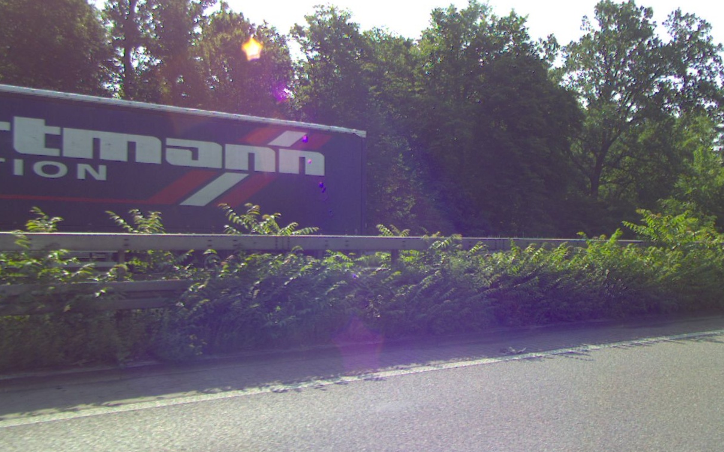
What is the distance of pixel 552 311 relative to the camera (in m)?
9.42

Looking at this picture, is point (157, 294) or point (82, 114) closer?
point (157, 294)

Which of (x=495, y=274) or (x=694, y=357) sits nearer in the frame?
(x=694, y=357)

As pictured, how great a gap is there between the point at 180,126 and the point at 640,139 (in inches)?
1815

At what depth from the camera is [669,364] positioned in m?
6.82

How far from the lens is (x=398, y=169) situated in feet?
55.4

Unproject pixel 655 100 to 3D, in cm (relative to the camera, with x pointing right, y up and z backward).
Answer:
(2509, 1034, -5161)

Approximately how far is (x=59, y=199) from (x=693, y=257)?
1279 cm

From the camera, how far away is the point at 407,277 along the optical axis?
327 inches

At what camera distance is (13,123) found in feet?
38.1

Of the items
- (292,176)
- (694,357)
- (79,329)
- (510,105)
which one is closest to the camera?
(79,329)

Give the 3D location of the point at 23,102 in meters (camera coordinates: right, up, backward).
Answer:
(-6.87, 2.41, -11.71)

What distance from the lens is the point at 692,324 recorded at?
31.6 feet

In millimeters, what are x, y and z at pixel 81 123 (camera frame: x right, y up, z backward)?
(-5955, 2106, -12331)

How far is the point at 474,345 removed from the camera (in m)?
7.54

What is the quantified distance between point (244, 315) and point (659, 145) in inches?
2007

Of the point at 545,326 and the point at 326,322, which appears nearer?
the point at 326,322

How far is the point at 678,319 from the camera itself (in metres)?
10.2

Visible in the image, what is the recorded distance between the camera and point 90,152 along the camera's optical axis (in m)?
12.4

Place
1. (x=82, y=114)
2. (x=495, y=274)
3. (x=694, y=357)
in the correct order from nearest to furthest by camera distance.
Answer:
(x=694, y=357) < (x=495, y=274) < (x=82, y=114)

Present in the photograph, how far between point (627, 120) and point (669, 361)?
157 ft

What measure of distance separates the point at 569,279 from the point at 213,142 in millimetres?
8598

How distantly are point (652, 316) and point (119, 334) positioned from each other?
8.84m
